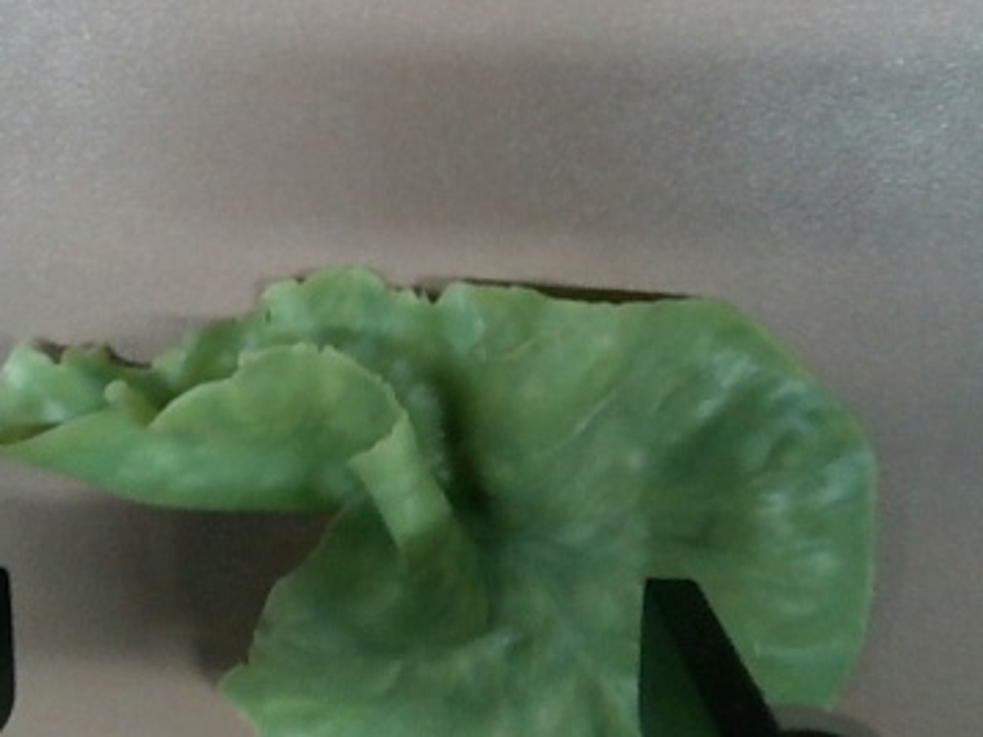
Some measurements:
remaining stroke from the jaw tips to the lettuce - 0.011m
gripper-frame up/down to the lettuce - 0.024m up
